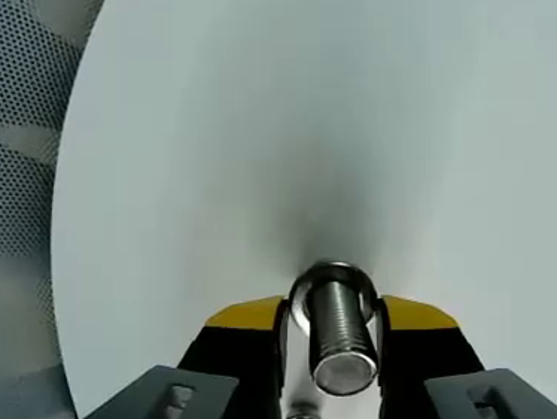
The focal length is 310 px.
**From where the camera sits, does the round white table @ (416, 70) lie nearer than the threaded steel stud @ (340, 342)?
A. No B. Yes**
A. No

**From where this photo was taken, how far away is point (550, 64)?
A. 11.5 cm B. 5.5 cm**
A. 11.5 cm

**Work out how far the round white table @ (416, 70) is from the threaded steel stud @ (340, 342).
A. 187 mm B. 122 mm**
B. 122 mm

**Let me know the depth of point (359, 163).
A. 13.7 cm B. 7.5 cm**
A. 13.7 cm

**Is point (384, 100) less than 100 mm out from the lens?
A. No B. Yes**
A. No

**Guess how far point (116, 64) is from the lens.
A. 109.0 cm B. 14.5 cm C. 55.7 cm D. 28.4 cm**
B. 14.5 cm

